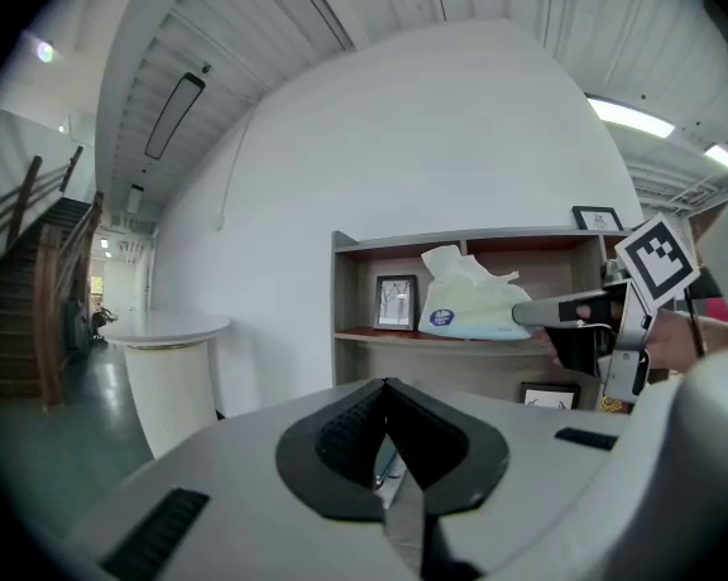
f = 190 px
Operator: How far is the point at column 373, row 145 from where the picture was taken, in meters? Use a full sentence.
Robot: The camera depth at the point at column 373, row 145 is 0.594 m.
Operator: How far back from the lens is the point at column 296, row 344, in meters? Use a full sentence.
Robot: From where the picture was taken, the point at column 296, row 344 is about 0.698 m away.
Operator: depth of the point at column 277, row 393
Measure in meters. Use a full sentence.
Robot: Looking through the camera, the point at column 277, row 393 is about 0.742 m away.
